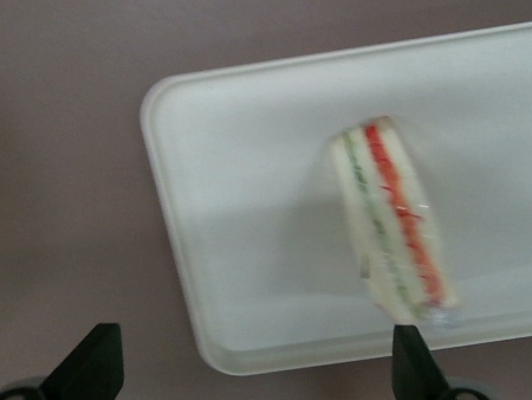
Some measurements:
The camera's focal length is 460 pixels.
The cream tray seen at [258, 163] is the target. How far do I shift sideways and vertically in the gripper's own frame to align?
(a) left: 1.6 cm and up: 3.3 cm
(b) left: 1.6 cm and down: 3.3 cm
a
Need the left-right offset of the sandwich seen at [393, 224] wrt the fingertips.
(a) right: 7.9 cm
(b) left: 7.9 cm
a
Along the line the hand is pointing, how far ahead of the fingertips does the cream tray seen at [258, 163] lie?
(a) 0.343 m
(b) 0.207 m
b
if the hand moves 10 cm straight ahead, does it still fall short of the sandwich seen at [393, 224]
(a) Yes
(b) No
a
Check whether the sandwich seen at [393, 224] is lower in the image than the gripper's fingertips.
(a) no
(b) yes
a
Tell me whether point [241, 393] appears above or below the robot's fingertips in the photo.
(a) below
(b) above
a
